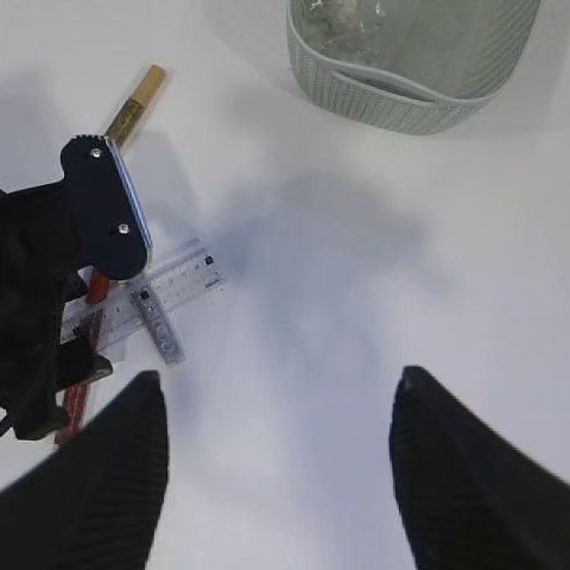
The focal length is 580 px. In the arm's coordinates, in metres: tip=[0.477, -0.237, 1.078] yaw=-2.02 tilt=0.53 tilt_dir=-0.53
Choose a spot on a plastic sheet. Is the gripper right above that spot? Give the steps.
Plastic sheet: at (346, 18)
Going straight down, the gripper lands at: (251, 340)
Gap right in the picture ≈ 0.070 m
Gap up in the picture ≈ 0.231 m
Picture right, in the arm's axes = (cos(yaw), sin(yaw)) = (cos(-2.02), sin(-2.02)) = (-0.434, -0.901)
Picture up, in the arm's axes = (-sin(yaw), cos(yaw)) = (0.901, -0.434)
Move = gap right · picture right + gap up · picture up = 0.070 · (-0.434, -0.901) + 0.231 · (0.901, -0.434) = (0.178, -0.163) m
New position = tip + move = (0.477, -0.237) + (0.178, -0.163) = (0.655, -0.400) m
Distance to move = √(0.178² + (-0.163)²) = 0.241 m
Lined up (within 0.02 m)? 0.241 ≥ 0.02, so no
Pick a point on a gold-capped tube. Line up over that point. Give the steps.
Gold-capped tube: at (135, 100)
Going straight down, the gripper lands at: (251, 340)
Gap right in the picture ≈ -0.083 m
Gap up in the picture ≈ 0.175 m
Picture right, in the arm's axes = (cos(yaw), sin(yaw)) = (cos(-2.02), sin(-2.02)) = (-0.434, -0.901)
Picture up, in the arm's axes = (-sin(yaw), cos(yaw)) = (0.901, -0.434)
Move = gap right · picture right + gap up · picture up = -0.083 · (-0.434, -0.901) + 0.175 · (0.901, -0.434) = (0.194, -0.001) m
New position = tip + move = (0.477, -0.237) + (0.194, -0.001) = (0.671, -0.238) m
Distance to move = √(0.194² + (-0.001)²) = 0.194 m
Already lined up (within 0.02 m)? 0.194 ≥ 0.02, so no
